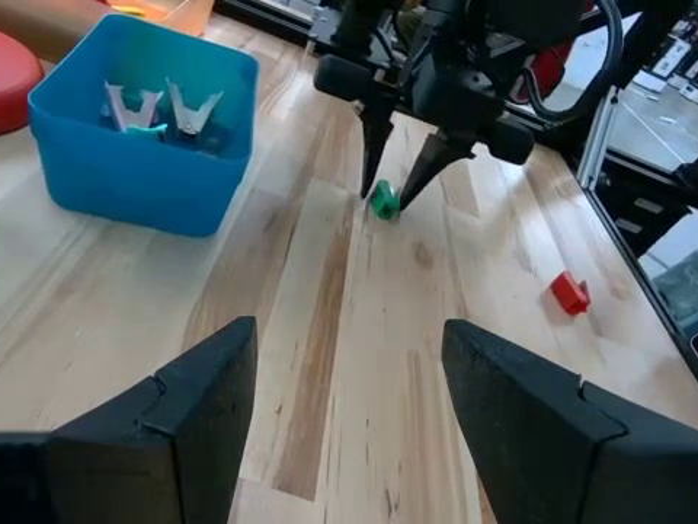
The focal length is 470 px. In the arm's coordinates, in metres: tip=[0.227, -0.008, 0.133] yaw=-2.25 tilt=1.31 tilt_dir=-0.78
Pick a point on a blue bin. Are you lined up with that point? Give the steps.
Blue bin: at (124, 176)
Where the gripper would land if lowered straight down: below the image
Error right in the image: about -0.100 m
Error up in the image: about 0.178 m
Image right, in the arm's axes = (cos(yaw), sin(yaw)) = (cos(-2.25), sin(-2.25)) = (-0.628, -0.778)
Image up, in the arm's axes = (-sin(yaw), cos(yaw)) = (0.778, -0.628)
Move = error right * image right + error up * image up = -0.100 * (-0.628, -0.778) + 0.178 * (0.778, -0.628) = (0.201, -0.034) m
New position = tip + move = (0.227, -0.008) + (0.201, -0.034) = (0.428, -0.042) m
Distance to move = sqrt(0.201^2 + (-0.034)^2) = 0.204 m
Lined up (within 0.02 m)? 0.204 >= 0.02, so no
